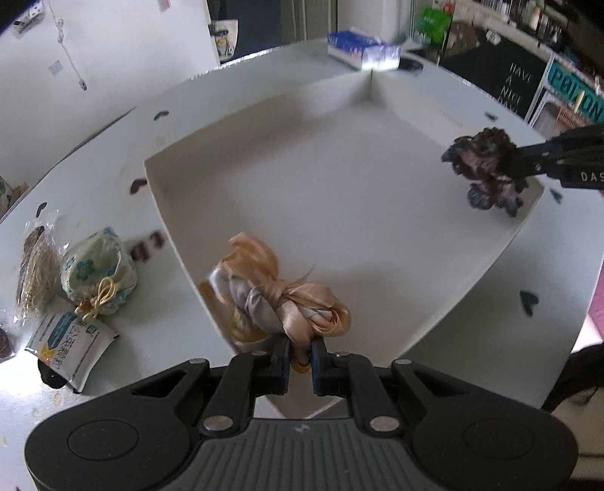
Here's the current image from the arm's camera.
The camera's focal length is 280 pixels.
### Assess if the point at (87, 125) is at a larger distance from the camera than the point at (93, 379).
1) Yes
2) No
1) Yes

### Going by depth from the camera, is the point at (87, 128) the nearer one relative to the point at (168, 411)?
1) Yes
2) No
2) No

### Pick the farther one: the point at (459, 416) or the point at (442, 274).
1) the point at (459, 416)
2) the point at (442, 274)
2) the point at (442, 274)

